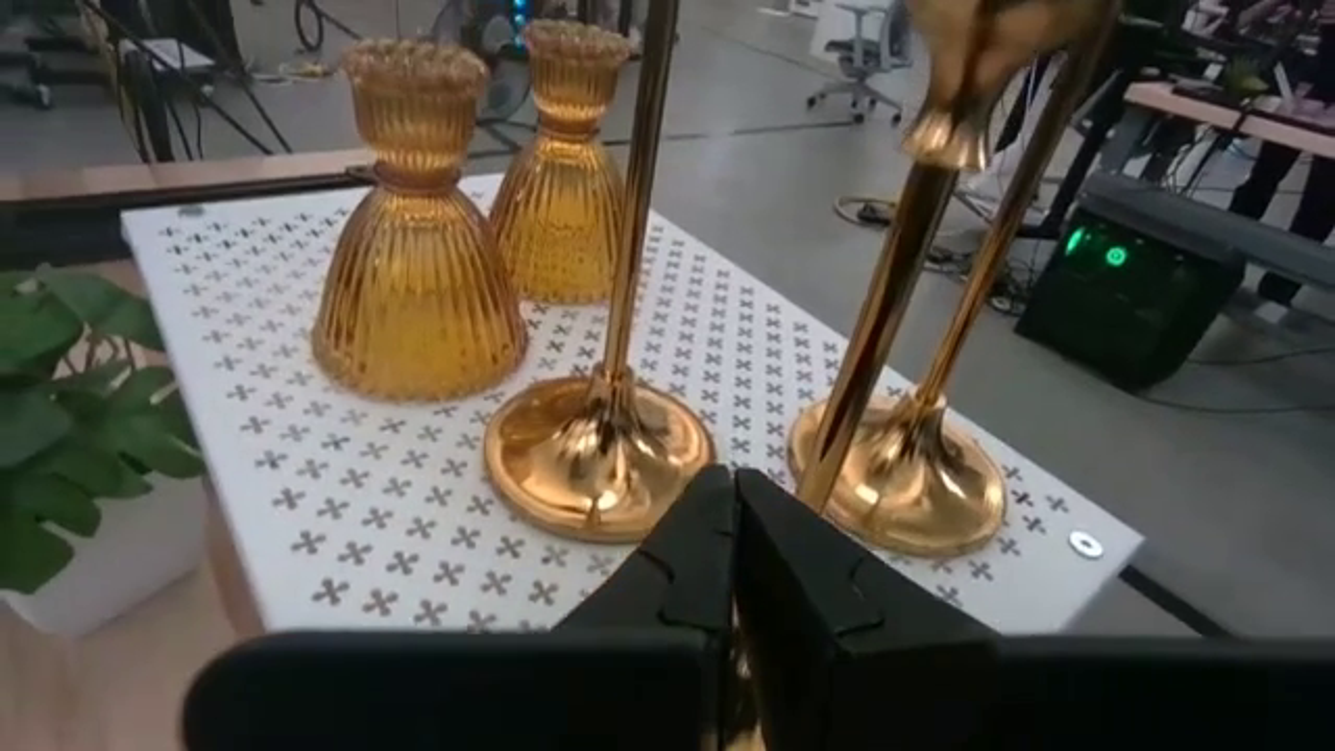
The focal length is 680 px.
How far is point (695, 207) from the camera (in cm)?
295.9
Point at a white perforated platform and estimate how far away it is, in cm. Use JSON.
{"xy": [382, 541], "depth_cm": 16.3}
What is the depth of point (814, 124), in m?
4.300
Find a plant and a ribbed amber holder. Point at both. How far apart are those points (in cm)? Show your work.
Plant: at (94, 424), depth ≈ 21.5 cm
Ribbed amber holder: at (420, 336), depth ≈ 20.3 cm
Offset across the image ≈ 11.2 cm
Depth offset = 21.5 - 20.3 = 1.2 cm
Total distance = √(offset across the image² + depth offset²) = √(11.2² + 1.2²) = 11.3 cm
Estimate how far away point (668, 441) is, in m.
0.194
